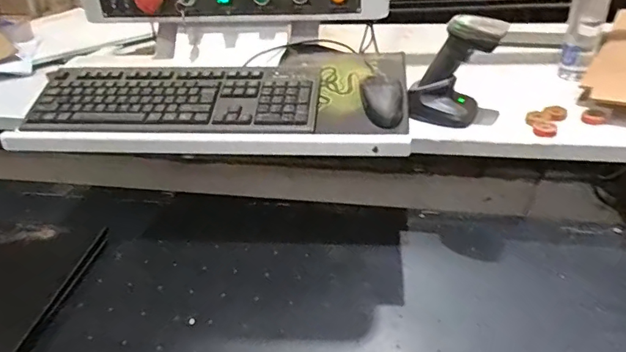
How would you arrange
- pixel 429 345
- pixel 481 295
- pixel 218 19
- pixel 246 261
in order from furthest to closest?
pixel 218 19
pixel 246 261
pixel 481 295
pixel 429 345

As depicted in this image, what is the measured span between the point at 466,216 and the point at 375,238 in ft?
0.588

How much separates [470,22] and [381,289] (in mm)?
431

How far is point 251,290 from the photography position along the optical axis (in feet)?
2.312

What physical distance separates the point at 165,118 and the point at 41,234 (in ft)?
0.924

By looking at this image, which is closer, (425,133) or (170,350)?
(170,350)

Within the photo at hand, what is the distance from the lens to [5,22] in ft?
3.605

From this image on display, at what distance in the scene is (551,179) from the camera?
1.081 metres

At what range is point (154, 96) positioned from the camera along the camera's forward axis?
732mm

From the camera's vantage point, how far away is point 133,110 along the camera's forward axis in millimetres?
730

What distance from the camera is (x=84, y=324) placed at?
0.661 metres

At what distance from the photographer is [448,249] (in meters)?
0.773

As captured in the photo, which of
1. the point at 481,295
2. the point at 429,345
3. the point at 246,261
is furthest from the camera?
the point at 246,261

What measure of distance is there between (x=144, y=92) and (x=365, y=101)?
0.332m

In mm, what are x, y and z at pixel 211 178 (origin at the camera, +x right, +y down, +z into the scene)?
(-248, 5, 1197)

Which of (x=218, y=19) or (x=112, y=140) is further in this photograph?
(x=218, y=19)

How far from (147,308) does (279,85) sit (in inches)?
14.67

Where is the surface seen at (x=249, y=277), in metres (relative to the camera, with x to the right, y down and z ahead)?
(-0.094, 0.150, 0.731)

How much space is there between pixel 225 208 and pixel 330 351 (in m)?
0.347

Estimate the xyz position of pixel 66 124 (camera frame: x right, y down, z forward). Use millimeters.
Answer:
(-349, -73, 696)

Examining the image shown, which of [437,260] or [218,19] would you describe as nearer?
[437,260]

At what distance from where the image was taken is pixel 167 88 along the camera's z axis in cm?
74.8

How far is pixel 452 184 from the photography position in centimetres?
116.7
